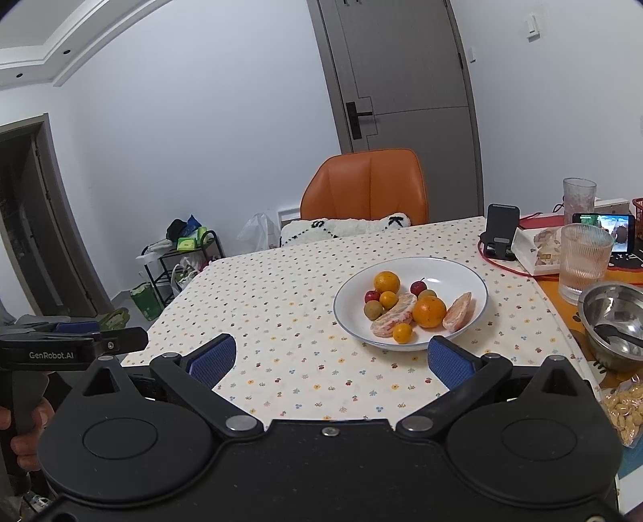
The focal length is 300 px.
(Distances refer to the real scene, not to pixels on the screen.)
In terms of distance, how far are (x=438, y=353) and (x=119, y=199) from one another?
2.684m

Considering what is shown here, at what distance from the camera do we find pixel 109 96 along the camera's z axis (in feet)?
5.288

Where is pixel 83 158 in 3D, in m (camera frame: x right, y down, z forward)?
(-2.199, -0.953, 1.854)

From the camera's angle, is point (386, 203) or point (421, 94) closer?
point (386, 203)

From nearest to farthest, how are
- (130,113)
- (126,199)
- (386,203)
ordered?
(386,203) < (130,113) < (126,199)

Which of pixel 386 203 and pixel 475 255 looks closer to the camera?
pixel 475 255

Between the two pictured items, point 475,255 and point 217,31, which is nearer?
point 475,255

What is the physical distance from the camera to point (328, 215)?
1.058 meters

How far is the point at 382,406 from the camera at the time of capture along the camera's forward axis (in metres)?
0.281

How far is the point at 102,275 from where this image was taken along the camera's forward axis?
232.6 cm

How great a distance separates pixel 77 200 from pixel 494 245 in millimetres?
3060

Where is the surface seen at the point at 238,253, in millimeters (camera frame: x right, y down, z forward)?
(-687, -90, 2149)

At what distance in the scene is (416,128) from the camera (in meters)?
1.643

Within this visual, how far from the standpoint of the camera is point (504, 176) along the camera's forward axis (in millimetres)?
1371

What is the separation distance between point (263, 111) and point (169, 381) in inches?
76.34

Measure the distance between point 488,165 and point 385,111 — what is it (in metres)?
0.701

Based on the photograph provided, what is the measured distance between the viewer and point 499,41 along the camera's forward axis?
93.1cm

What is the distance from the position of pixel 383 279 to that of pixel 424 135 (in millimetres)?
1552

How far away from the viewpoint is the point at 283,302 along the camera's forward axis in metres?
0.508

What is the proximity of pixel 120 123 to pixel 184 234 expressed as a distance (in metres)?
1.100

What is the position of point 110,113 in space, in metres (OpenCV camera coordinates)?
(-1.767, -1.217, 1.683)

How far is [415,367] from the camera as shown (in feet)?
1.043

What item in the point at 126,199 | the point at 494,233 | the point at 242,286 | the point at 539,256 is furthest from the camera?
the point at 126,199
